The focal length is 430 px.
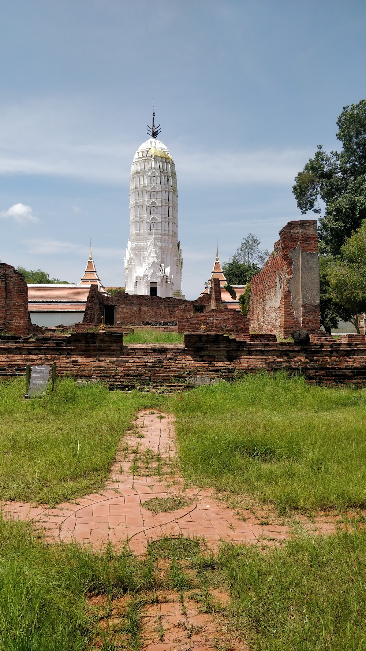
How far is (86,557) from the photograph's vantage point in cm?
206

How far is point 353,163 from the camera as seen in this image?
24.4 meters

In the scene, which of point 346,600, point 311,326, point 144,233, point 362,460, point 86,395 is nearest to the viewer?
point 346,600

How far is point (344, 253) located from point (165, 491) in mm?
18718

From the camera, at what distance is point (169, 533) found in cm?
248

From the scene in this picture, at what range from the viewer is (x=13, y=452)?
3.77 metres

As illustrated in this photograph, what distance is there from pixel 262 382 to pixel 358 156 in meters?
21.9

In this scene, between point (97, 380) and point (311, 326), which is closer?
point (97, 380)

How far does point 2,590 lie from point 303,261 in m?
10.2

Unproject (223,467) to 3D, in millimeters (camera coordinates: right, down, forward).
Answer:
(325, 1151, 3457)

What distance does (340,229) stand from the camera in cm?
2270

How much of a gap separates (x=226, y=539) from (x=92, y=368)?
5592 millimetres

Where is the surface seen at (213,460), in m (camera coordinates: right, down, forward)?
(0.25, 1.11, 3.54)

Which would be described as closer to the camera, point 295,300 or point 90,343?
point 90,343

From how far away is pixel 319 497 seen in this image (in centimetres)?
286

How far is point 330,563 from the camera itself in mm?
2092

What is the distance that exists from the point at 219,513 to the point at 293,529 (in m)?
0.48

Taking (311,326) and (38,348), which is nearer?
(38,348)

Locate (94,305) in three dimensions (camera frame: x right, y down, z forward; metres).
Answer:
(-4.58, -1.03, 22.12)

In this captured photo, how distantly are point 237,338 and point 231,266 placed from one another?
34092 mm

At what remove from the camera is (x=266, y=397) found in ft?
20.5

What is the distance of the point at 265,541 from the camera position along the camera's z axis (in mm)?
2391

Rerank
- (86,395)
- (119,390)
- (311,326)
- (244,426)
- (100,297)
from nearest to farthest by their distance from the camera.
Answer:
(244,426), (86,395), (119,390), (311,326), (100,297)
